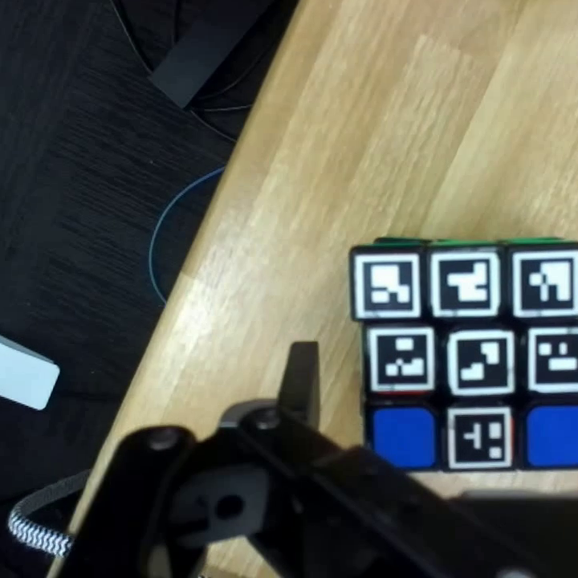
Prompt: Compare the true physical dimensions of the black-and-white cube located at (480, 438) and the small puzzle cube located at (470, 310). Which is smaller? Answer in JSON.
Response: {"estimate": "black-and-white cube"}

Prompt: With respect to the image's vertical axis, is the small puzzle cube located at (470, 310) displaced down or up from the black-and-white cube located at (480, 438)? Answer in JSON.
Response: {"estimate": "up"}

